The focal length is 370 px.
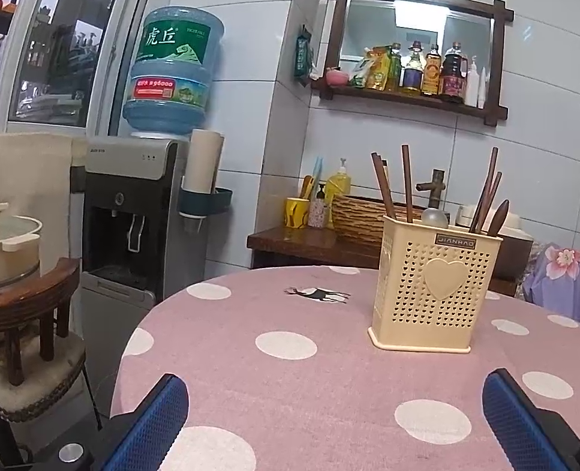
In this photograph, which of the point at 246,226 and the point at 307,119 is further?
the point at 307,119

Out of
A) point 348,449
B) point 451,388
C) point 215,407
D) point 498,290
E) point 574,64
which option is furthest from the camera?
point 574,64

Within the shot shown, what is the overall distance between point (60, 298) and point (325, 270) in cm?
51.6

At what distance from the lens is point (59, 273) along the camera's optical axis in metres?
0.479

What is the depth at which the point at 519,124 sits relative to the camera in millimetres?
1209

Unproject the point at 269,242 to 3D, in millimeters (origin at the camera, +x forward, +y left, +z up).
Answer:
(1068, 59, -20)

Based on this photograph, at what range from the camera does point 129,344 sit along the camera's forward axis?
1.166ft

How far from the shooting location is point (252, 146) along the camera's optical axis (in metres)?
1.120

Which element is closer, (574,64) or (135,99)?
(135,99)

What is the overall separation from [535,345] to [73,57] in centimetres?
139.2

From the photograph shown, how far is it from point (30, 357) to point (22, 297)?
0.139m

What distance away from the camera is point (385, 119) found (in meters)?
1.372

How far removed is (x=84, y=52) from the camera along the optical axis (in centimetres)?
96.0

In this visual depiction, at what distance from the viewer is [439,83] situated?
121.0cm

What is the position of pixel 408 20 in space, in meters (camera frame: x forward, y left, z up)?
(1.297, -0.459, 0.917)

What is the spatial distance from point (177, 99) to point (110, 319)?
66.5 centimetres

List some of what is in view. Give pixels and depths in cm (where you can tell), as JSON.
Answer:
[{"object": "round pink polka-dot table", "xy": [334, 443], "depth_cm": 24.1}, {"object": "metal spoon", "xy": [432, 215], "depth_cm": 43.1}, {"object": "cream perforated utensil holder", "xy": [432, 287], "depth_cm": 40.0}, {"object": "water dispenser", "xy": [137, 227]}]

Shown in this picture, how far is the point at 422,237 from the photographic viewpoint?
1.279 ft
